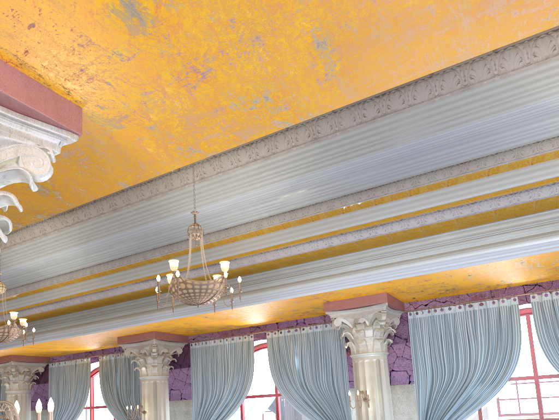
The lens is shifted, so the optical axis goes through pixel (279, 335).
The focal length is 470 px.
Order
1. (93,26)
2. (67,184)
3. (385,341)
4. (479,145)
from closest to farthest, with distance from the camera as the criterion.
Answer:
1. (93,26)
2. (67,184)
3. (479,145)
4. (385,341)

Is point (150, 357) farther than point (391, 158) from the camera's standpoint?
Yes

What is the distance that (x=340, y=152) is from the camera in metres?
5.52

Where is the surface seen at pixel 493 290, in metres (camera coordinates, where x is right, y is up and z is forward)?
(3.39, 0.72, 7.41)

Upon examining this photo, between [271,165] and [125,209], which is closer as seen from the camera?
[271,165]

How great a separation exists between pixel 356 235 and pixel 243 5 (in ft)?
15.2

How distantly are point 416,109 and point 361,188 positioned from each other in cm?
113

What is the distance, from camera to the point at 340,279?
6681 mm

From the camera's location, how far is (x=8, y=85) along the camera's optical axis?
2.05m

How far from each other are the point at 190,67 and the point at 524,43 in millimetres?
3862

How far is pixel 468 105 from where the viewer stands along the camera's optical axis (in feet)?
15.8

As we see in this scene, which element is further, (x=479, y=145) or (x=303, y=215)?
(x=303, y=215)

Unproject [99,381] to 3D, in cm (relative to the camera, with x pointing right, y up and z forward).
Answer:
(-476, -120, 1235)

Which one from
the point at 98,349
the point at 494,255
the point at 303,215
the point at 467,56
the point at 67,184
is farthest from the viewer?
the point at 98,349

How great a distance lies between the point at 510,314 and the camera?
7.20 m

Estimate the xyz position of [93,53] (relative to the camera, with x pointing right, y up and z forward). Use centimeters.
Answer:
(-81, 123, 203)

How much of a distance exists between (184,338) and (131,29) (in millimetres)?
8502

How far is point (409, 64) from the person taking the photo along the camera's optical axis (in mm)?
2224

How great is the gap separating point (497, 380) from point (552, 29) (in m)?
4.61

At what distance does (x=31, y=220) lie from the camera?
3721 mm

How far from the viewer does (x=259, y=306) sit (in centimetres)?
761

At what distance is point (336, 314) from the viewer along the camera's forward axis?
7588mm

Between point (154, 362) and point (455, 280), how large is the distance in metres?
6.09
